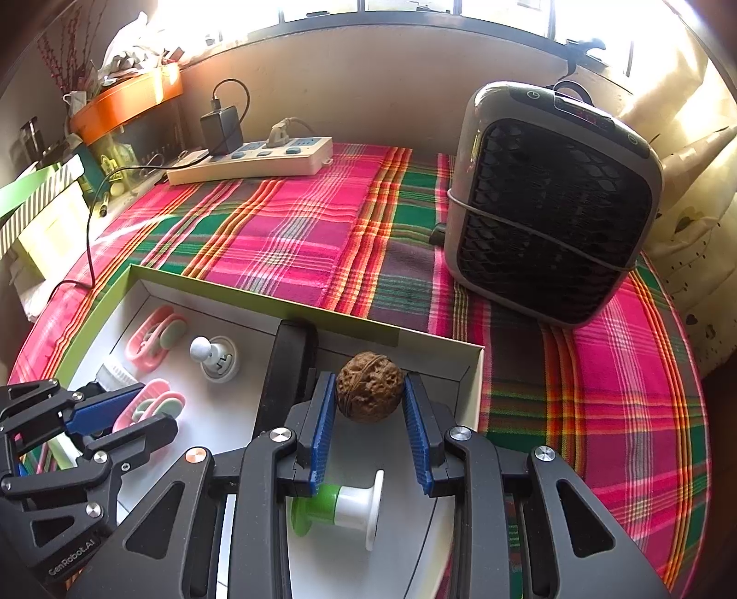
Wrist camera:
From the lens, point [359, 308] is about 17.2 centimeters away.
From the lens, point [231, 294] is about 13.8 centimeters away.
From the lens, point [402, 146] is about 38.5 centimeters away.
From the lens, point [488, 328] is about 16.1 centimeters away.
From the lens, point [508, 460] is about 6.9 centimeters away.
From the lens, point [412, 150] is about 34.5 centimeters away.
